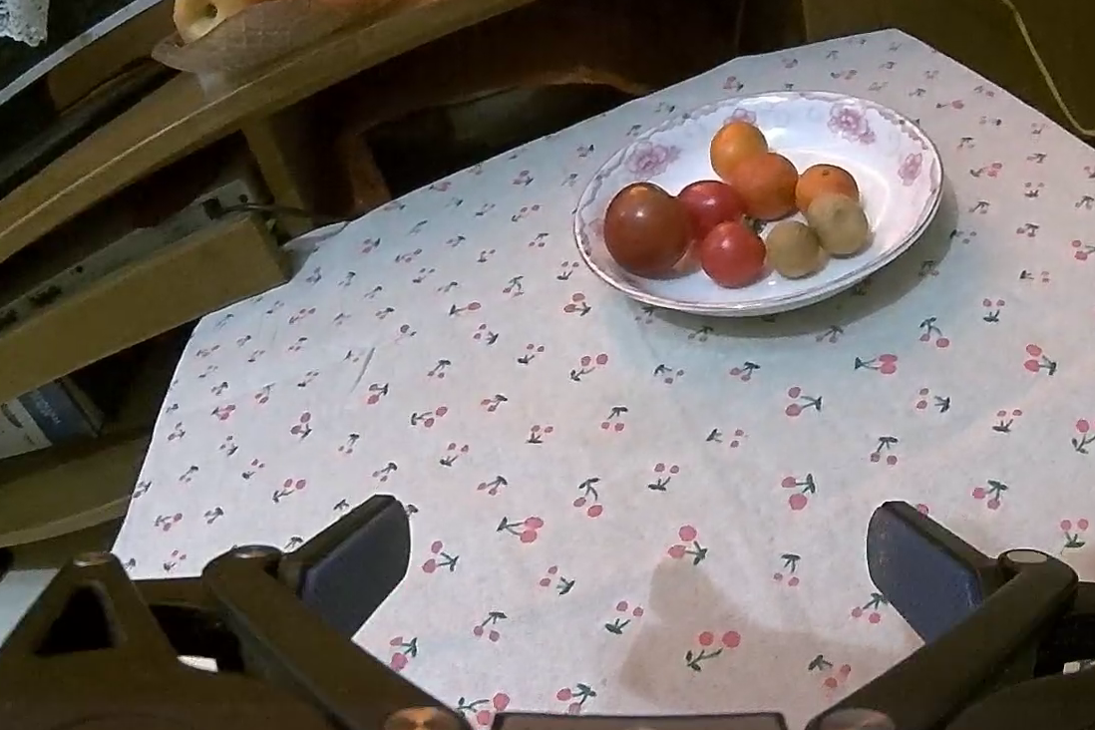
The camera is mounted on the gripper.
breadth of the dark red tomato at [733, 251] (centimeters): 3
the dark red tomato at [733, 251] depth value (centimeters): 33
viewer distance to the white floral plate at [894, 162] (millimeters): 357
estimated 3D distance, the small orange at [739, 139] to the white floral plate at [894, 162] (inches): 3
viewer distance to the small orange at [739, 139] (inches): 15
